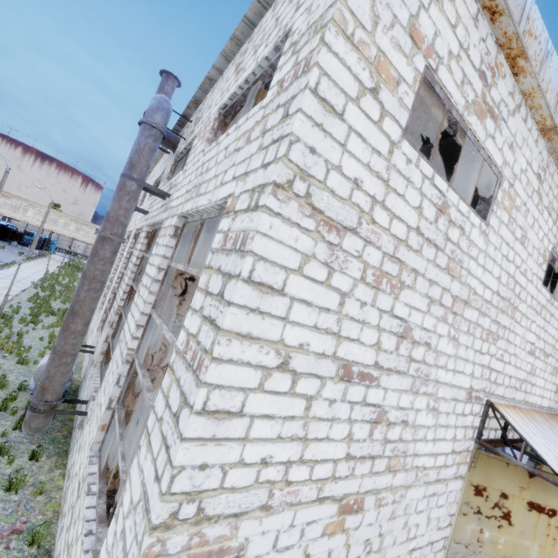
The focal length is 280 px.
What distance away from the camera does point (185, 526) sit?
261 centimetres

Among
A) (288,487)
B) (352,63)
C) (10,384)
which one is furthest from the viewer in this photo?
(10,384)

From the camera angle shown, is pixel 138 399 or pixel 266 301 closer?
pixel 266 301

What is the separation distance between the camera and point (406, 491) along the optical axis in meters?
4.70

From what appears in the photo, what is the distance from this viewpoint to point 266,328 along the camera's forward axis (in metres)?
2.83

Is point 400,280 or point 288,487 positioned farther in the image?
point 400,280

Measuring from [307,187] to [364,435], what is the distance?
3.42 m

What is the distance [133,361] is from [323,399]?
434 centimetres

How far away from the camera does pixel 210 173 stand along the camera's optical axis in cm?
486

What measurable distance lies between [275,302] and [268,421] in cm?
129

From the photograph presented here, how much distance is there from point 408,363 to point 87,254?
81638 mm

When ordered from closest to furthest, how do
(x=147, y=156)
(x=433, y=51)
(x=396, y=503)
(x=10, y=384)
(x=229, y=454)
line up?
(x=229, y=454) < (x=433, y=51) < (x=396, y=503) < (x=147, y=156) < (x=10, y=384)

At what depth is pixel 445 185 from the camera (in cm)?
423

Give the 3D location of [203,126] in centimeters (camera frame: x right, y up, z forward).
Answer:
(-190, 383, 703)

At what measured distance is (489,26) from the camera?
4355mm

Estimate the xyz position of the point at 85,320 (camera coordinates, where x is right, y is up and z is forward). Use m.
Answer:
(-5.01, -1.07, 7.21)

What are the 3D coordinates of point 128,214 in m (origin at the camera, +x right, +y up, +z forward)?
(-4.03, 1.72, 7.48)

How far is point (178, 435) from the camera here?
2.59 metres

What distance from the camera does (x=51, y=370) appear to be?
6.95 m

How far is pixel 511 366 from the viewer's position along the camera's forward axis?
6.59 meters

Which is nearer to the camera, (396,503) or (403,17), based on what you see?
(403,17)

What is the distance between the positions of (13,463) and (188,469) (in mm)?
7704

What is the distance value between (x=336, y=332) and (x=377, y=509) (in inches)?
124
